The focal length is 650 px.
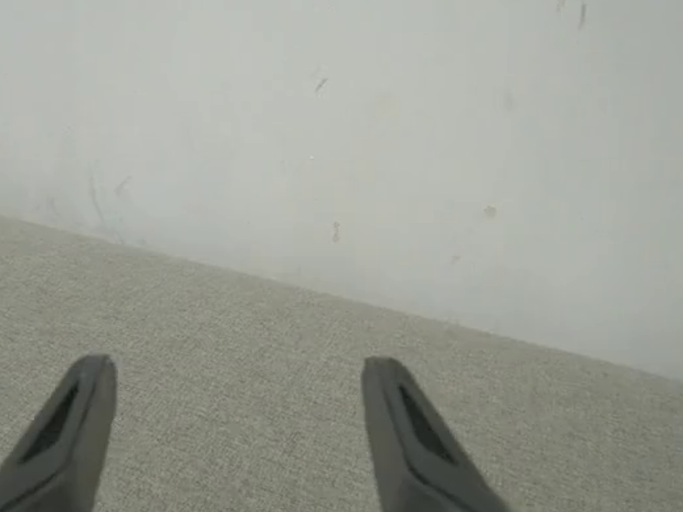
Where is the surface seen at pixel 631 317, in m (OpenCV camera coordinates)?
(0.230, 0.050, 0.559)

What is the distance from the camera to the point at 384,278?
0.61 metres

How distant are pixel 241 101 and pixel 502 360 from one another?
31.1cm

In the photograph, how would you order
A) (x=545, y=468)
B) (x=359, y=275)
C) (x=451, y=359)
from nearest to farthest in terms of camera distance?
(x=545, y=468)
(x=451, y=359)
(x=359, y=275)

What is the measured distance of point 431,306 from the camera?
1.984 ft

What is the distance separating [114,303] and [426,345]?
20.5cm

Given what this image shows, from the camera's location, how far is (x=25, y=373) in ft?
1.07

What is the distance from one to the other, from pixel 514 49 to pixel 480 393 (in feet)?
0.84

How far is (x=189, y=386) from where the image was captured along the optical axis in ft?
1.11

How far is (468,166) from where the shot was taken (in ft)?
1.78

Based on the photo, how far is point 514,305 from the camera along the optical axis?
0.58m

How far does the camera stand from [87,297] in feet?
1.36

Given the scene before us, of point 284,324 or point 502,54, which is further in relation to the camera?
point 502,54

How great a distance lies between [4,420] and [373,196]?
0.36 meters

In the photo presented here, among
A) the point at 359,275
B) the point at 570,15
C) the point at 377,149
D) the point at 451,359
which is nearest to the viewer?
the point at 451,359

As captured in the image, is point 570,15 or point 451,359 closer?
point 451,359

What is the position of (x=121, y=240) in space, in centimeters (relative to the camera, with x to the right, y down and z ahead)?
(-23.5, -1.7, 67.1)

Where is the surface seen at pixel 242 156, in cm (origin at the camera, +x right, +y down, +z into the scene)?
(-9.1, -9.1, 59.2)

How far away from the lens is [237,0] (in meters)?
0.53

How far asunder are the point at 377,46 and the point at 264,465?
13.69 inches

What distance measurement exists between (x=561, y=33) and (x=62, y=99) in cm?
44.6

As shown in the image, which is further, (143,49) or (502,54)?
(143,49)

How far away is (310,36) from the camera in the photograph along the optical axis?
1.741 ft
